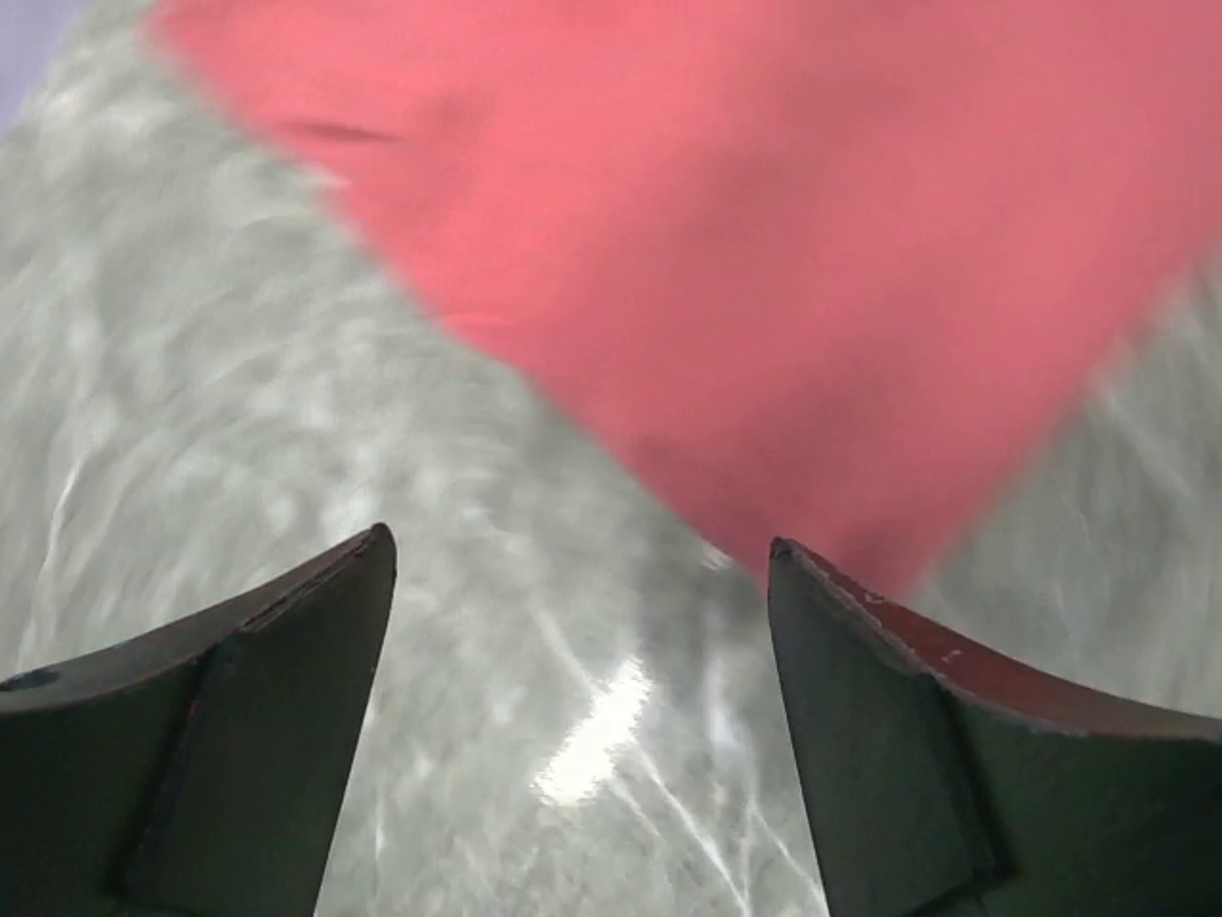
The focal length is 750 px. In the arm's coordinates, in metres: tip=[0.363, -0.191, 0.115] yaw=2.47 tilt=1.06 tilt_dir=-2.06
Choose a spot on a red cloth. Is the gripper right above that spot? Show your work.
Red cloth: at (816, 249)
Going straight down, the gripper lands at: (687, 563)
Offset right in the picture ≈ 0.044 m
Offset up in the picture ≈ 0.102 m
Picture right, in the arm's axes = (cos(yaw), sin(yaw)) = (cos(2.47), sin(2.47)) = (-0.783, 0.622)
Picture up, in the arm's axes = (-sin(yaw), cos(yaw)) = (-0.622, -0.783)
Move = offset right × picture right + offset up × picture up = 0.044 × (-0.783, 0.622) + 0.102 × (-0.622, -0.783) = (-0.098, -0.052) m
Goal = tip + move = (0.363, -0.191) + (-0.098, -0.052) = (0.265, -0.243) m
Distance to move = √((-0.098)² + (-0.052)²) = 0.111 m
Lined up (within 0.02 m)? 0.111 ≥ 0.02, so no
